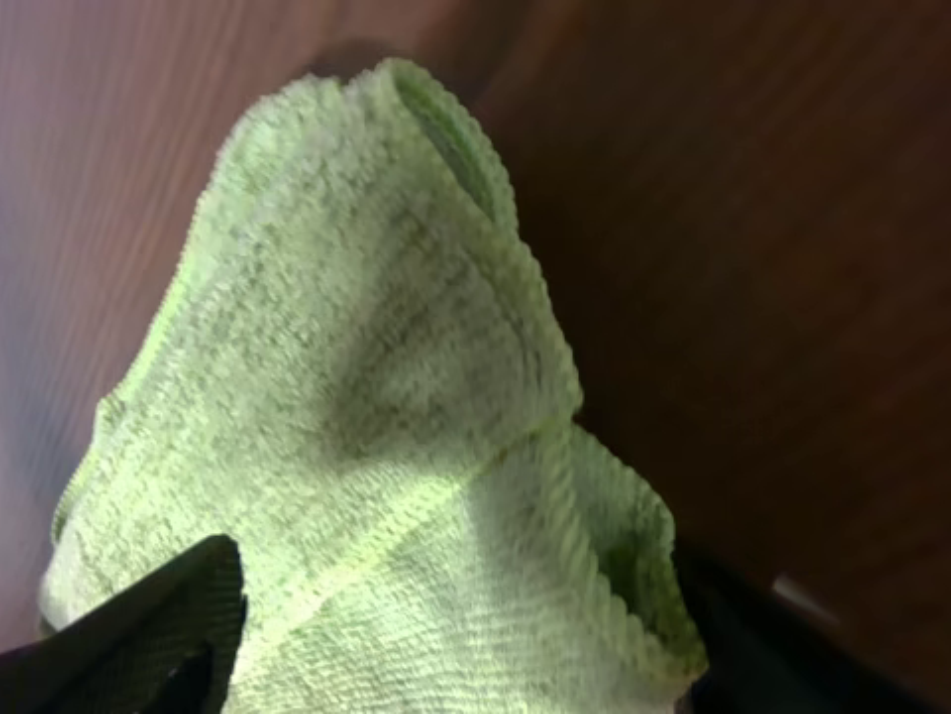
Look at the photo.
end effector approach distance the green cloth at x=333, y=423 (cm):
2.7
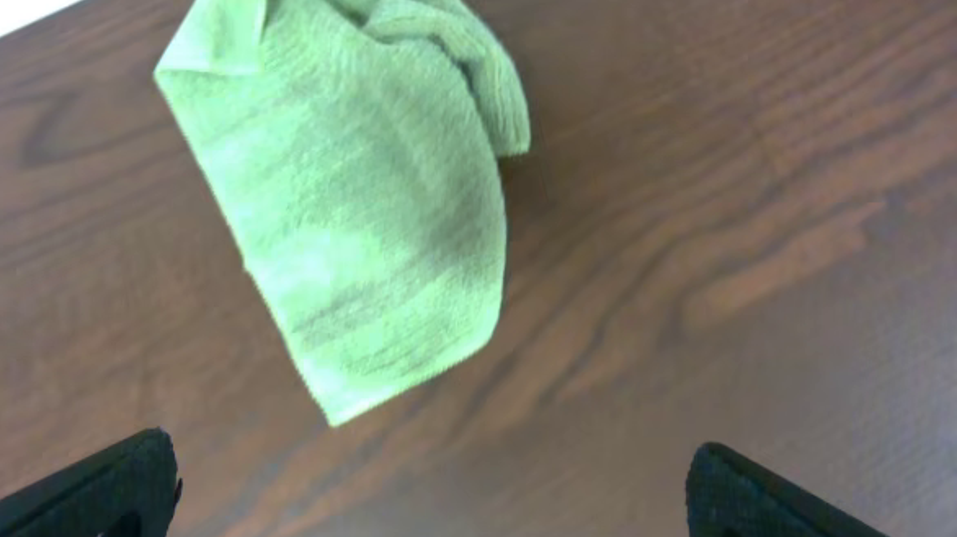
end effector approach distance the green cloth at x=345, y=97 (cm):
23.3
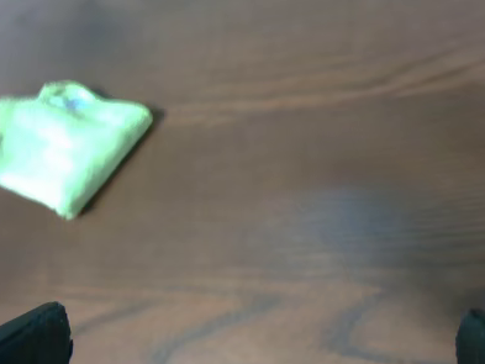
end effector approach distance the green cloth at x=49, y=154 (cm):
28.6
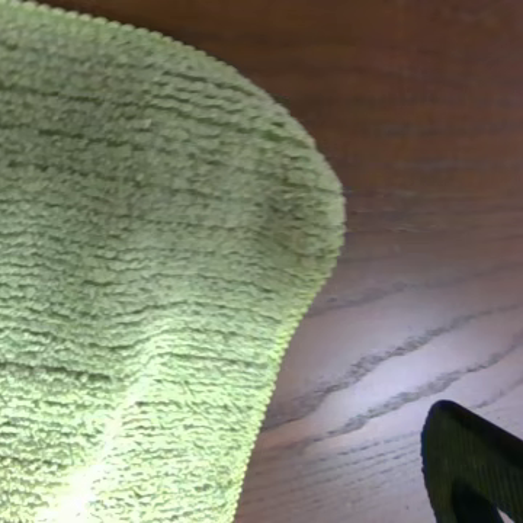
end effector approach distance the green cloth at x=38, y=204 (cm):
3.0
